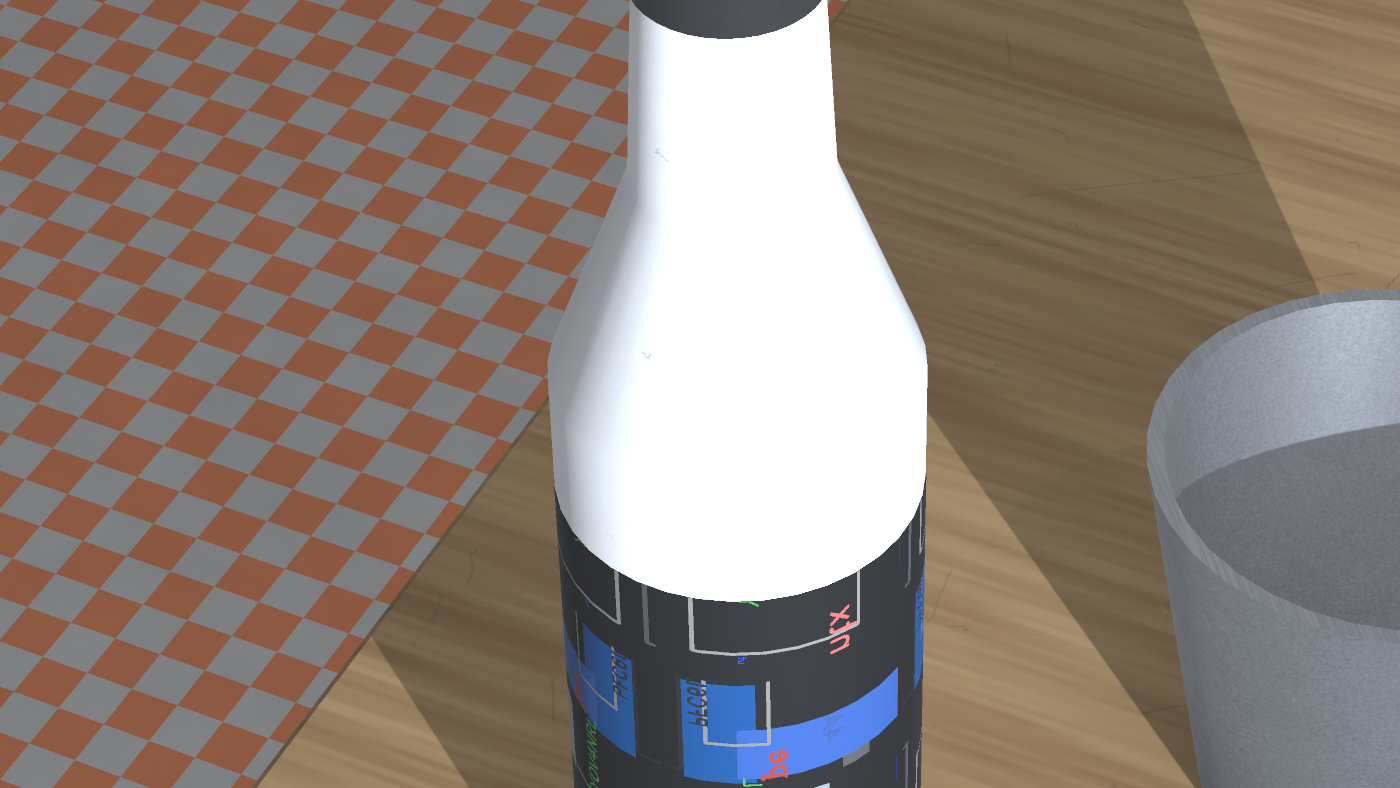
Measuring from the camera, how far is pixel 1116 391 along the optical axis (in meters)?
0.85

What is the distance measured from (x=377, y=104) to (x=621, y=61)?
145 mm

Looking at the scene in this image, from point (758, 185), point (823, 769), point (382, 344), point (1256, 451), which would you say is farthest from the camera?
point (382, 344)

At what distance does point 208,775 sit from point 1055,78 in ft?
3.79

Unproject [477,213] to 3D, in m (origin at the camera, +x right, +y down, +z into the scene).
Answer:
(-0.124, -0.101, 2.315)

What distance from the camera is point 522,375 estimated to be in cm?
221.5

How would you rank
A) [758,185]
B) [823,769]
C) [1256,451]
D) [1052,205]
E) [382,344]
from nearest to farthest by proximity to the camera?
[758,185] → [823,769] → [1256,451] → [1052,205] → [382,344]

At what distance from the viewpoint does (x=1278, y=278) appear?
87.6 centimetres

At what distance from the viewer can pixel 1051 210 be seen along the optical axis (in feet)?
2.93

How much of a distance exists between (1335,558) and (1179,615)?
62 millimetres

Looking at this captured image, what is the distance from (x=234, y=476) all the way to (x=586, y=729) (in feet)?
4.88

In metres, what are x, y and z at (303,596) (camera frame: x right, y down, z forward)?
(-0.200, 0.102, 2.097)

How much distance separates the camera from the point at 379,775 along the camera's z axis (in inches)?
30.63

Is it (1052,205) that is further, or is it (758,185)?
(1052,205)

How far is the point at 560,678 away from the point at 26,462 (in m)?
1.42

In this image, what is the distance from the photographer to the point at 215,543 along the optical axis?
212.6cm

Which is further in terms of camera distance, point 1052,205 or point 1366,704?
point 1052,205

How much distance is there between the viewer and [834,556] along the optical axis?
0.65 meters

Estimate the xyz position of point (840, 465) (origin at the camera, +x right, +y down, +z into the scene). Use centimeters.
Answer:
(2.2, 1.1, 63.5)

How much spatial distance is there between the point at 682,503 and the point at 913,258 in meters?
0.26

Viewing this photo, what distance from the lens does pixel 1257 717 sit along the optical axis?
722 mm

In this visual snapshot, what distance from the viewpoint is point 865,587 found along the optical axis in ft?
2.15

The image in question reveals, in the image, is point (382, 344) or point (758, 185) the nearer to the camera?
point (758, 185)
